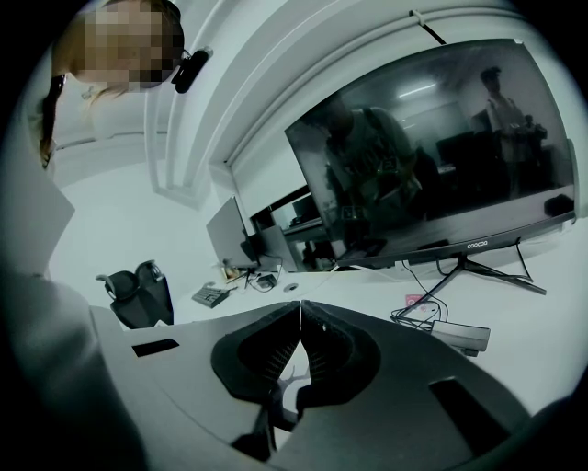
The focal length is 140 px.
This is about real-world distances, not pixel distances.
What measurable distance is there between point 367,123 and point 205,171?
1.433m

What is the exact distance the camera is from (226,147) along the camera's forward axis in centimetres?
95.4

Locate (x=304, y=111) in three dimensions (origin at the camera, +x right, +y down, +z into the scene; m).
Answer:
(0.023, -0.682, 0.624)

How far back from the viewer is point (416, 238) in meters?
0.209

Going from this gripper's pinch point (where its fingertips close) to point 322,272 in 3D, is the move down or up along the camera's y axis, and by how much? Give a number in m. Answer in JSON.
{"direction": "down", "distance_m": 0.107}

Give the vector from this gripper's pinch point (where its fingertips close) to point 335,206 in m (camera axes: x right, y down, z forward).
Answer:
(0.082, -0.112, 0.178)

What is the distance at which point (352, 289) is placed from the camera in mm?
379

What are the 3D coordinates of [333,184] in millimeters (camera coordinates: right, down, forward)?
(66, -102, 270)

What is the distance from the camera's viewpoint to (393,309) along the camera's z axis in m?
0.242

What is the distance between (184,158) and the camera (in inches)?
43.30

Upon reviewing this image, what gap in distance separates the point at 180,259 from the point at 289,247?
5.071 ft

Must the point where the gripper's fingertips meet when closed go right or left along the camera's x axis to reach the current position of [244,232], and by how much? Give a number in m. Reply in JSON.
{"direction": "left", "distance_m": 0.249}

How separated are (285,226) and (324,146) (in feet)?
2.835

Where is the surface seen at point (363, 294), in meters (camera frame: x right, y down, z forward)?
(0.167, 0.161, 0.335)

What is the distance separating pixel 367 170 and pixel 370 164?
0.012 meters

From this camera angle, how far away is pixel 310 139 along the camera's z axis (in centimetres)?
25.7

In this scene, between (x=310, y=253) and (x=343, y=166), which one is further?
(x=310, y=253)

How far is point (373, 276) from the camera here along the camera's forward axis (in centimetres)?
39.3

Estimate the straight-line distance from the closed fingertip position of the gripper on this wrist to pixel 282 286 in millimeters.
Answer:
501

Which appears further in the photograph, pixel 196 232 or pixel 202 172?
pixel 196 232

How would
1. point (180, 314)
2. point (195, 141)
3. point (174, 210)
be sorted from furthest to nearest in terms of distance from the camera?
point (174, 210)
point (195, 141)
point (180, 314)

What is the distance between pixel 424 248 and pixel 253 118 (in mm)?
1133

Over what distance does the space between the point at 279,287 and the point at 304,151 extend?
1.687ft

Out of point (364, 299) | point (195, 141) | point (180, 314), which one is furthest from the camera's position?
point (195, 141)

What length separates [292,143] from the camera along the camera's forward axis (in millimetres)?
284

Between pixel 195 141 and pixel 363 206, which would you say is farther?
pixel 195 141

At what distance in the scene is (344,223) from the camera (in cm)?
28.6
